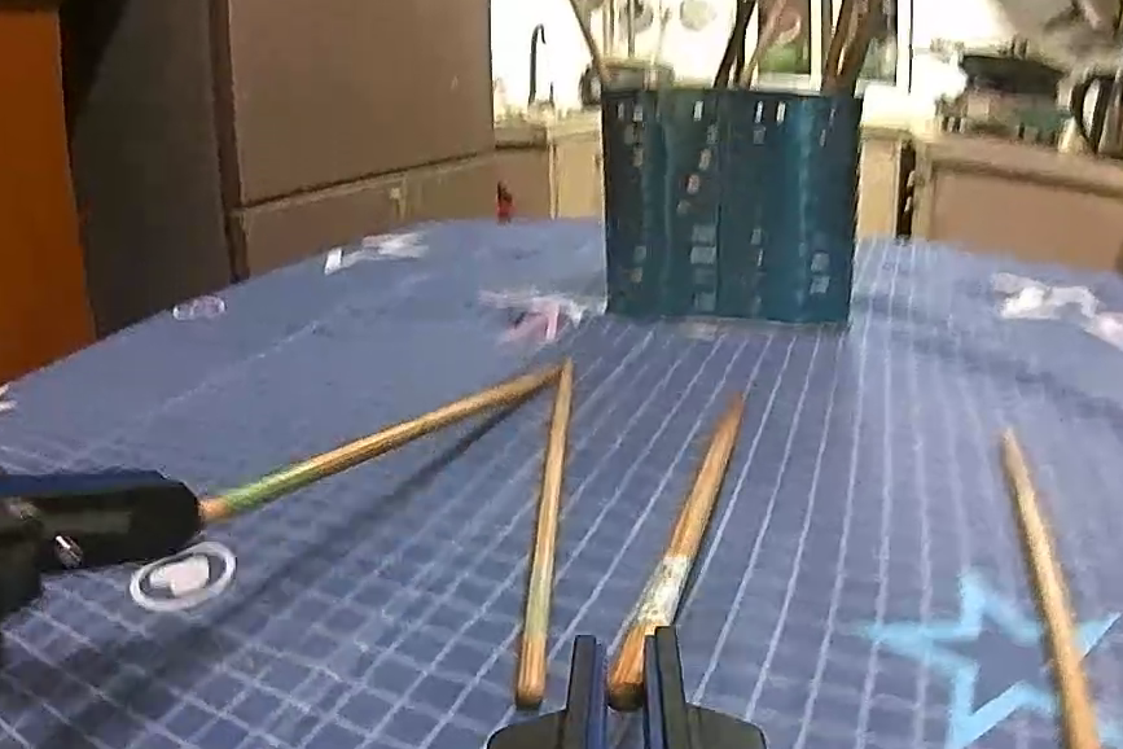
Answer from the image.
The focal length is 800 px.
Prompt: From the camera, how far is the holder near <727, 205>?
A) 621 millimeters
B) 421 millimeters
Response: B) 421 millimeters

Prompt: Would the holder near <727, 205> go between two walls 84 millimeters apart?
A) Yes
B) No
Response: B) No

